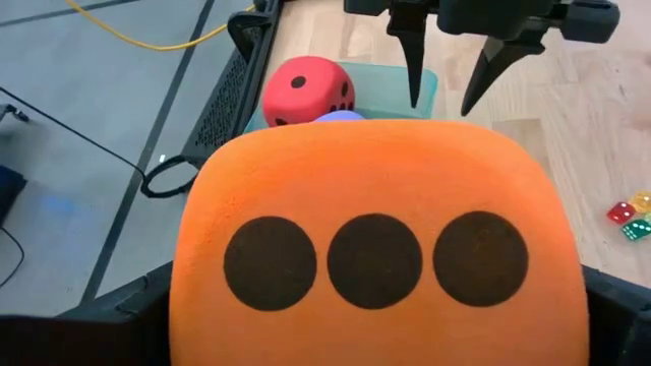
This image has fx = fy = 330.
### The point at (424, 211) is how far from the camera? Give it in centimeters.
I'd say 6.1 centimeters.

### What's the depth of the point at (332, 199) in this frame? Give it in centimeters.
Depth: 6.2 centimeters.

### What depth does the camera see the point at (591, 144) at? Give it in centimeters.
It's about 32.2 centimeters away.

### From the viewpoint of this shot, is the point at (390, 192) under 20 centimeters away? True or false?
True

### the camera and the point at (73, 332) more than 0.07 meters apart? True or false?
False

